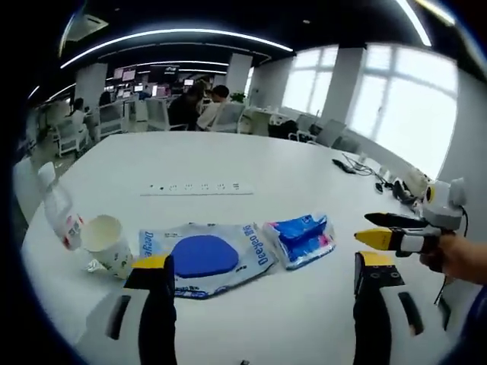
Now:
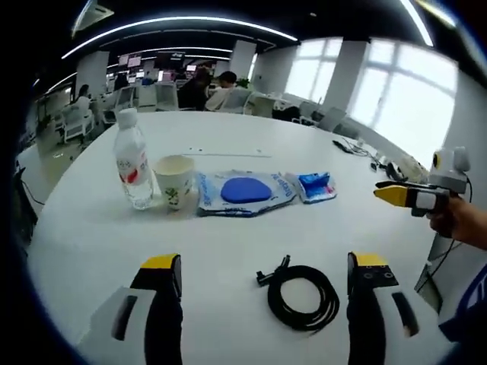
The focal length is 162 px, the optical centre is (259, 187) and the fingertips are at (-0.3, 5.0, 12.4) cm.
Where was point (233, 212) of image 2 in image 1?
[179, 293]
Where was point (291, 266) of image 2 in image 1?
out of view
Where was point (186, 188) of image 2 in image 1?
[120, 261]
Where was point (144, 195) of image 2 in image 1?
[87, 259]
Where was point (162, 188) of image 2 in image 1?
[96, 258]
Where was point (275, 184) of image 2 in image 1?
[245, 244]
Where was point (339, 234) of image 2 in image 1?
[334, 304]
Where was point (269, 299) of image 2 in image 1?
out of view
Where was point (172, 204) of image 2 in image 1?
[113, 274]
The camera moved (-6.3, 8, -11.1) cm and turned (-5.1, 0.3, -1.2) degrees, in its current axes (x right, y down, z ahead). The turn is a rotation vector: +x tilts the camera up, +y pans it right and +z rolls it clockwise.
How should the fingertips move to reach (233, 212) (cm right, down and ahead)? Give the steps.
In image 1: (179, 293)
Lens distortion: too large to triangulate
Depth by eye ≈ 28.6 cm
Right of the camera = (x - centre x) * depth / focal length = (233 - 259) * 28.6 / 162 = -4.6 cm
Down from the camera = (y - centre y) * depth / focal length = (212 - 187) * 28.6 / 162 = 4.4 cm
From the fingertips = (right, down, depth) - fingertips = (-4.6, 4.4, 28.6) - (-0.3, 5.0, 12.4) = (-4.3, -0.6, 16.2) cm
Between the fingers? no
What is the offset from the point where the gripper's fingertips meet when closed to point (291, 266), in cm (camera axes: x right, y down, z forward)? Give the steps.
In image 1: out of view, so can't triangulate
Depth by eye ≈ 21.9 cm
Right of the camera ≈ 4.8 cm
Down from the camera ≈ 11.8 cm
From the fingertips = (right, down, depth) - fingertips = (4.8, 11.8, 21.9) - (-0.3, 5.0, 12.4) = (5.1, 6.8, 9.5) cm
Between the fingers? no
